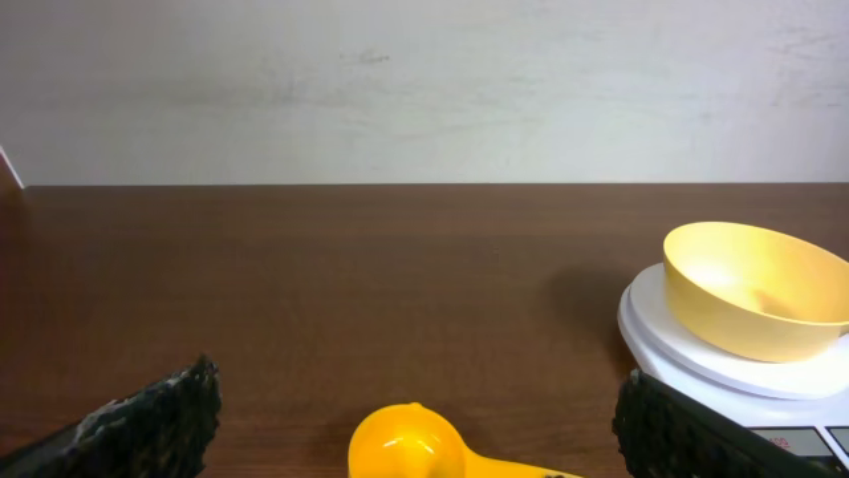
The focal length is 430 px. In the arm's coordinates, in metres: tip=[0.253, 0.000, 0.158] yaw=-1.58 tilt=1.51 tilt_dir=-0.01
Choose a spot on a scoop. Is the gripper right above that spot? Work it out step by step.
Scoop: pixel (407, 445)
Where the gripper would land: below the image
Error right in the image ≈ -0.011 m
Error up in the image ≈ 0.091 m
Image right, in the arm's axes = (cos(yaw), sin(yaw)) = (cos(-1.58), sin(-1.58)) = (-0.009, -1.000)
Image up, in the arm's axes = (-sin(yaw), cos(yaw)) = (1.000, -0.009)
Move = error right × image right + error up × image up = -0.011 × (-0.009, -1.000) + 0.091 × (1.000, -0.009) = (0.091, 0.010) m
Goal = tip + move = (0.253, 0.000) + (0.091, 0.010) = (0.344, 0.010) m
Distance to move = √(0.091² + 0.010²) = 0.092 m
Lined up (within 0.02 m)? 0.092 ≥ 0.02, so no
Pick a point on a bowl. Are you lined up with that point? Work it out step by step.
Bowl: pixel (756, 283)
Where the gripper would land: below the image
Error right in the image ≈ 0.258 m
Error up in the image ≈ 0.207 m
Image right, in the arm's axes = (cos(yaw), sin(yaw)) = (cos(-1.58), sin(-1.58)) = (-0.009, -1.000)
Image up, in the arm's axes = (-sin(yaw), cos(yaw)) = (1.000, -0.009)
Move = error right × image right + error up × image up = 0.258 × (-0.009, -1.000) + 0.207 × (1.000, -0.009) = (0.205, -0.260) m
Goal = tip + move = (0.253, 0.000) + (0.205, -0.260) = (0.458, -0.260) m
Distance to move = √(0.205² + (-0.260)²) = 0.331 m
Lined up (within 0.02 m)? 0.331 ≥ 0.02, so no
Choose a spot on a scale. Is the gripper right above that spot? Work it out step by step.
Scale: pixel (785, 398)
Where the gripper would land: below the image
Error right in the image ≈ 0.225 m
Error up in the image ≈ 0.117 m
Image right, in the arm's axes = (cos(yaw), sin(yaw)) = (cos(-1.58), sin(-1.58)) = (-0.009, -1.000)
Image up, in the arm's axes = (-sin(yaw), cos(yaw)) = (1.000, -0.009)
Move = error right × image right + error up × image up = 0.225 × (-0.009, -1.000) + 0.117 × (1.000, -0.009) = (0.115, -0.226) m
Goal = tip + move = (0.253, 0.000) + (0.115, -0.226) = (0.368, -0.226) m
Distance to move = √(0.115² + (-0.226)²) = 0.254 m
Lined up (within 0.02 m)? 0.254 ≥ 0.02, so no
